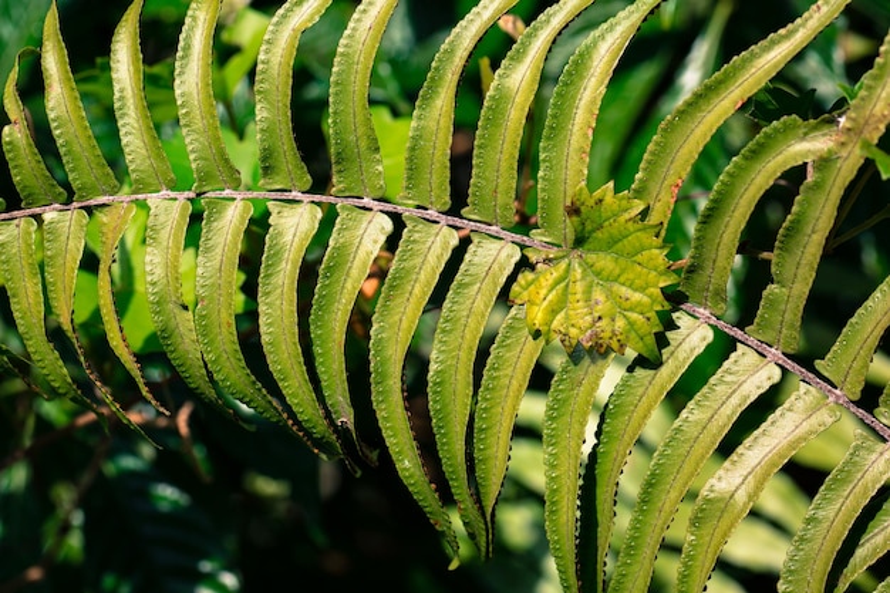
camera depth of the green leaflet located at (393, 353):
0.361 metres
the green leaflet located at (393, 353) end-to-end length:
0.090 metres
